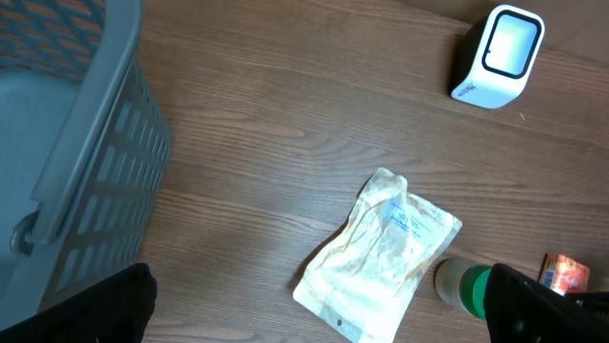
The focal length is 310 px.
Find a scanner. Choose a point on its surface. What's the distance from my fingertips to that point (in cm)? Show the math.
Where the fingertips would meet: at (302, 282), depth ≈ 9.5 cm
Scanner: at (500, 55), depth ≈ 43.8 cm
Ahead = object depth - fingertip depth = 43.8 - 9.5 = 34.3 cm
Right of the fingertips ≈ 27.9 cm
Down from the fingertips ≈ -20.1 cm
Straight-line distance = sqrt(ahead^2 + right^2 + down^2) = sqrt(34.3^2 + 27.9^2 + (-20.1)^2) = 48.6 cm
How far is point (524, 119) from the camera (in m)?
0.514
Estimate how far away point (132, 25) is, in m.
0.172
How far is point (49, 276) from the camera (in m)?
0.166
